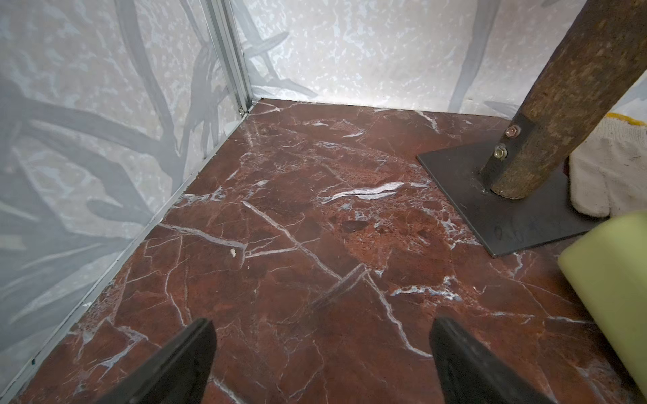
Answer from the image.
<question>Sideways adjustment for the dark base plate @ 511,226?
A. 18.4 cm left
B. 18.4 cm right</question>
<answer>B.</answer>
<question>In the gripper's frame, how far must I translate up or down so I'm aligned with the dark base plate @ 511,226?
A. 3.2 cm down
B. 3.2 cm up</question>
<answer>A.</answer>
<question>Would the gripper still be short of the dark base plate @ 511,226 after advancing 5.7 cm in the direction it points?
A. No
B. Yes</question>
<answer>B.</answer>
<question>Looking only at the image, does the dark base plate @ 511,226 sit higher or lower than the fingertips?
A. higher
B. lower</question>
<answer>A.</answer>
